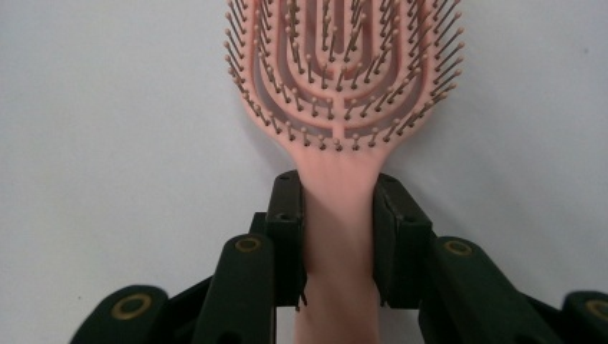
(1) For this image, determine the depth of the pink hairbrush at (343, 79). Answer in a sentence.
Solution: In camera coordinates, the pink hairbrush at (343, 79) has a depth of 83 mm.
(2) For this image, determine the depth of the point at (297, 261). Answer in a sentence.
Solution: In camera coordinates, the point at (297, 261) has a depth of 72 mm.
(3) For this image, determine the depth of the point at (307, 19). Answer in a sentence.
Solution: In camera coordinates, the point at (307, 19) has a depth of 87 mm.
(4) For this image, determine the depth of the point at (367, 263). Answer in a sentence.
Solution: In camera coordinates, the point at (367, 263) has a depth of 81 mm.
(5) For this image, determine the depth of the point at (555, 68). Answer in a sentence.
Solution: In camera coordinates, the point at (555, 68) has a depth of 106 mm.
